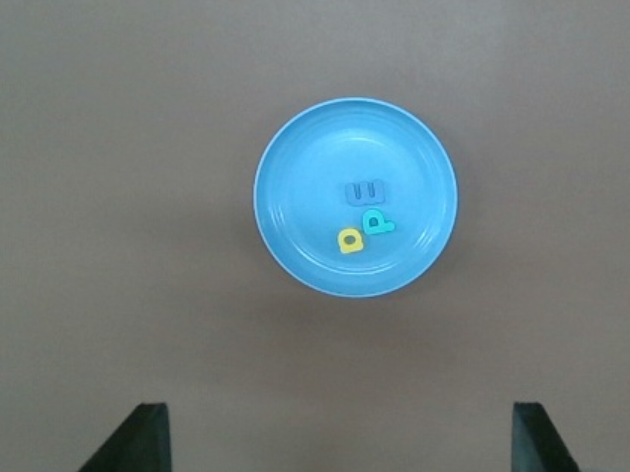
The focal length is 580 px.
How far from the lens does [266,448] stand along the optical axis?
0.662 metres

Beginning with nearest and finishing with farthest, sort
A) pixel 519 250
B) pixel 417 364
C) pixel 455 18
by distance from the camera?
pixel 455 18 < pixel 519 250 < pixel 417 364

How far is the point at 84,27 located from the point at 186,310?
0.301m

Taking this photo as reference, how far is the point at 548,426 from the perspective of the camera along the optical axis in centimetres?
13.1

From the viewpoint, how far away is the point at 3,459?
0.693 metres

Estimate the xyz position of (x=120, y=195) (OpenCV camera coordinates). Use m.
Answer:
(-0.196, -0.042, 0.614)

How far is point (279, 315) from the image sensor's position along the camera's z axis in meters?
0.626

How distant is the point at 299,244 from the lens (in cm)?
59.7

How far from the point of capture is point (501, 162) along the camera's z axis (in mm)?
568

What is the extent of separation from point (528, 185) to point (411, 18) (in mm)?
204

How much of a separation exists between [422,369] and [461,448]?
0.104 metres

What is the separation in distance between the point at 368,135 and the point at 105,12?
0.282 m

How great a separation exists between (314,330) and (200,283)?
12.8 cm

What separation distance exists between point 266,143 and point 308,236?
10.3 cm

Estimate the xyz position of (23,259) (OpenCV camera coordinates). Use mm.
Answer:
(-300, 23, 639)

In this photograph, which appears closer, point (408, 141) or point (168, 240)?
point (408, 141)

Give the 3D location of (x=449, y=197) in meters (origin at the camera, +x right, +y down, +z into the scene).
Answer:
(0.131, -0.038, 0.557)

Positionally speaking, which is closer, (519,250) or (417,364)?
(519,250)

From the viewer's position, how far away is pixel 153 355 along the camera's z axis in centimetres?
64.9

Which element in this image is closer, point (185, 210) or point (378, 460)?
point (185, 210)

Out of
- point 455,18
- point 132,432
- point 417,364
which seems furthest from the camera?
point 417,364

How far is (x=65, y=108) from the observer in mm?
599

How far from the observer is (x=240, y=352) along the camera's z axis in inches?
25.18
